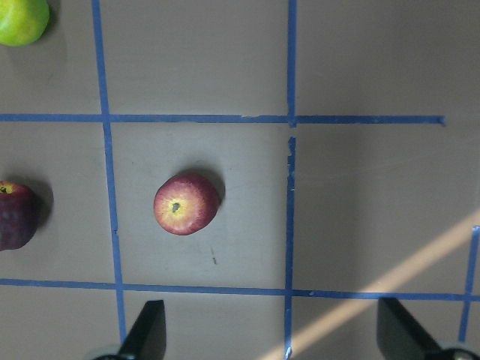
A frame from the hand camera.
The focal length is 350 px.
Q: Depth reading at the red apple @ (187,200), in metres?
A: 0.407 m
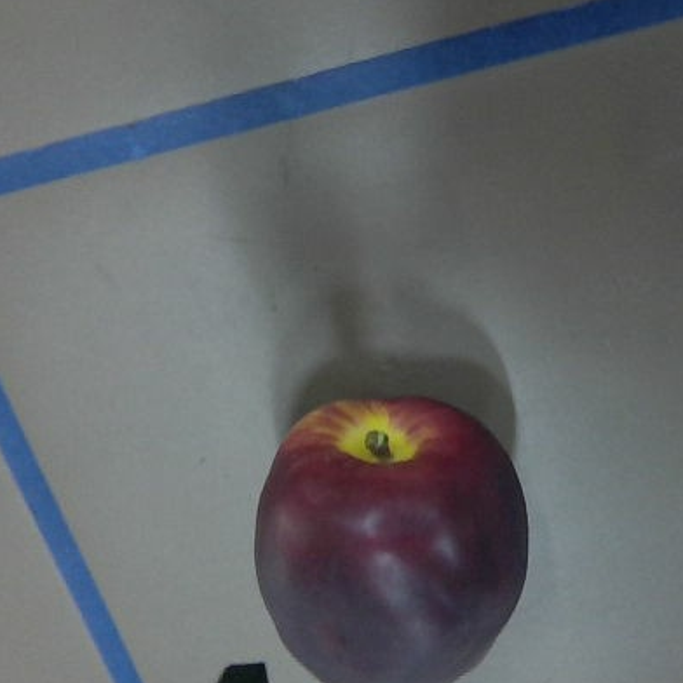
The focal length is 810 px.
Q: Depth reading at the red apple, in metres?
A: 0.196 m
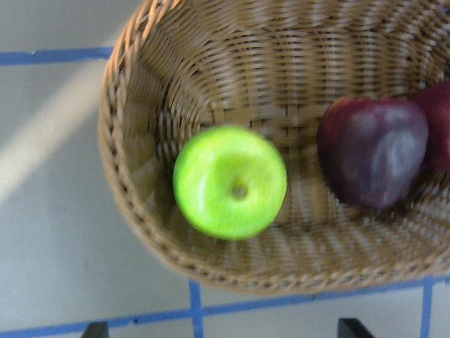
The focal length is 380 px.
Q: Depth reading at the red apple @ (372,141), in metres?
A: 0.261 m
